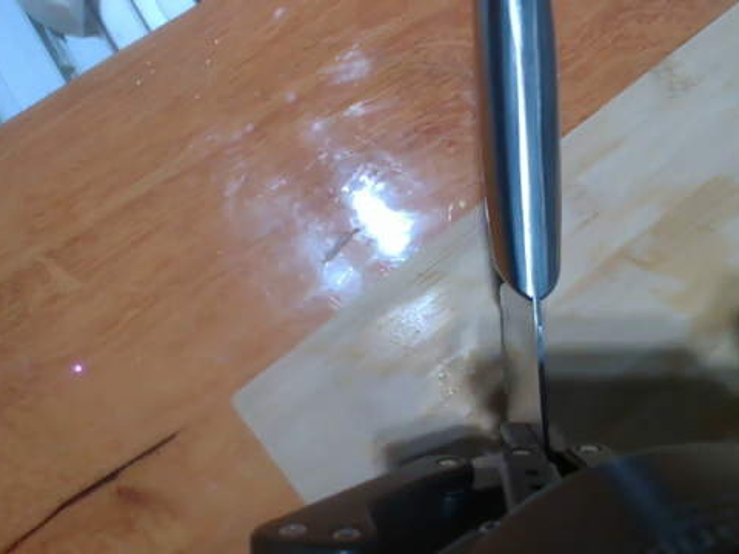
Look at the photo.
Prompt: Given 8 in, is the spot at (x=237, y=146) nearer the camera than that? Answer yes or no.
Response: no

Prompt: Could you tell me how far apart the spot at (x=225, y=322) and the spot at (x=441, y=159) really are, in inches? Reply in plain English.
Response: 5.0 in or so.

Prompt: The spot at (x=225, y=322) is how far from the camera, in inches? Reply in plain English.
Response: Depth: 13.0 in.

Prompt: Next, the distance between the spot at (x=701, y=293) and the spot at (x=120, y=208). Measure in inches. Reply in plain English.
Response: Somewhere around 10.4 in.

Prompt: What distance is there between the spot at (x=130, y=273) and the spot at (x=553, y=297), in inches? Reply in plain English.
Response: Looks like 7.7 in.

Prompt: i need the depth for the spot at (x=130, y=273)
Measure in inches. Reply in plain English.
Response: That's 13.1 in.

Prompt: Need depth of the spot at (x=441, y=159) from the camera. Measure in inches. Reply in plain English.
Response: Maybe 12.7 in.

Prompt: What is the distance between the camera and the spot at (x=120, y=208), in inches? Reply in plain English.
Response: Roughly 13.2 in from the viewpoint.

